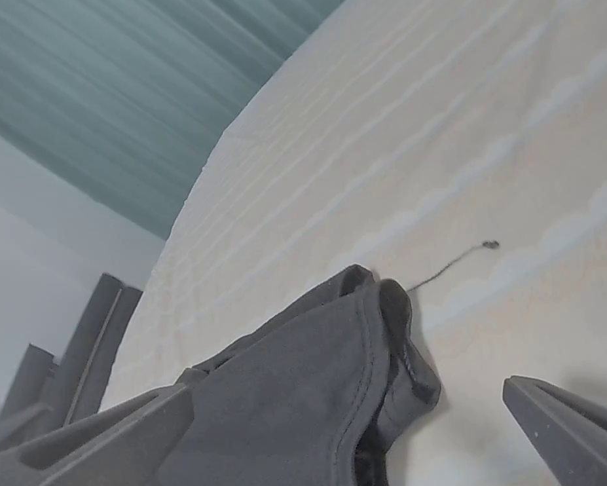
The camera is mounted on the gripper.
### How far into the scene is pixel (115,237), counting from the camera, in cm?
228.0 centimeters

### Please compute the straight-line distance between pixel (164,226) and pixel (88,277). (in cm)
65.2 centimeters

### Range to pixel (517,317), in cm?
13.1 centimeters

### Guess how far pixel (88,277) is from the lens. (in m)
2.212 meters

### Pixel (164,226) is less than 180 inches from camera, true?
yes

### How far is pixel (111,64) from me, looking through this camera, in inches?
61.5 inches

